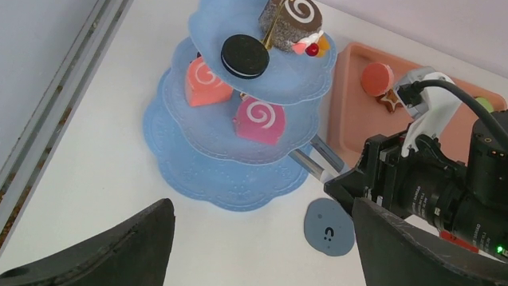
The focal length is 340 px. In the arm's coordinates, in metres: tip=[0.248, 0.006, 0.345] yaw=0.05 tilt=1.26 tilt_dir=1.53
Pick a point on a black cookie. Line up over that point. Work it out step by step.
Black cookie: at (245, 57)
Spot straight below the gripper: (203, 267)
Error right in the picture ≈ 0.012 m
Error up in the picture ≈ 0.173 m
Picture right, in the arm's axes = (cos(yaw), sin(yaw)) = (cos(0.05), sin(0.05)) = (0.999, 0.050)
Picture up, in the arm's axes = (-sin(yaw), cos(yaw)) = (-0.050, 0.999)
Move = error right * picture right + error up * picture up = 0.012 * (0.999, 0.050) + 0.173 * (-0.050, 0.999) = (0.003, 0.173) m
Target = tip + move = (0.248, 0.006) + (0.003, 0.173) = (0.251, 0.179) m
Distance to move = sqrt(0.003^2 + 0.173^2) = 0.173 m
Lined up before moving (within 0.02 m)? 0.173 >= 0.02, so no
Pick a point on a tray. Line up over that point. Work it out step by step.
Tray: at (294, 81)
Spot straight below the gripper: (203, 267)
Error right in the picture ≈ 0.064 m
Error up in the picture ≈ 0.162 m
Picture right, in the arm's axes = (cos(yaw), sin(yaw)) = (cos(0.05), sin(0.05)) = (0.999, 0.050)
Picture up, in the arm's axes = (-sin(yaw), cos(yaw)) = (-0.050, 0.999)
Move = error right * picture right + error up * picture up = 0.064 * (0.999, 0.050) + 0.162 * (-0.050, 0.999) = (0.056, 0.165) m
Target = tip + move = (0.248, 0.006) + (0.056, 0.165) = (0.304, 0.171) m
Distance to move = sqrt(0.056^2 + 0.165^2) = 0.174 m
Lined up before moving (within 0.02 m)? 0.174 >= 0.02, so no
